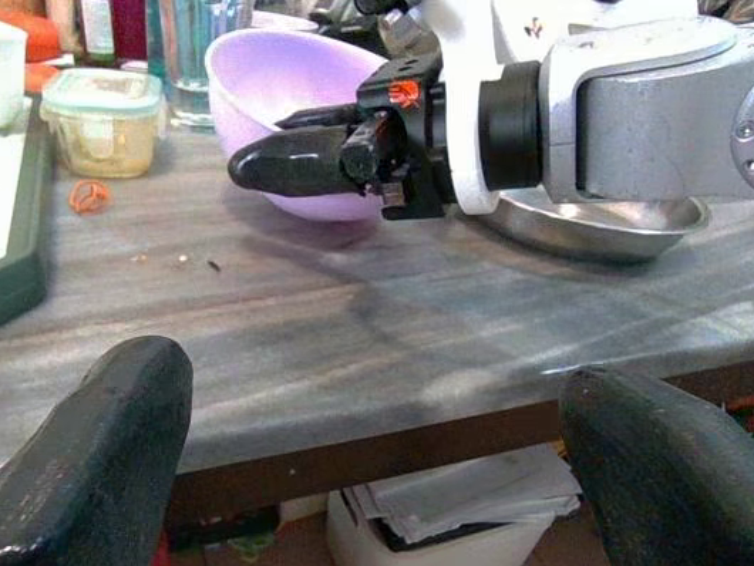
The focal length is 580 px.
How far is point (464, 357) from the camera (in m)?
0.219
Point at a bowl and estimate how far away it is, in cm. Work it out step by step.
Pixel: (606, 231)
Endpoints: (484, 218), (690, 233)
Size in pixels = √((690 − 484)² + (233 − 218)²) = 207 px
Real size ≈ 10.6 cm
Depth = focal length × real size ÷ size in pixels = 580 × 10.6 ÷ 207 = 29.7 cm
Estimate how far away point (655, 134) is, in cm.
18.8
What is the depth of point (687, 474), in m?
0.069
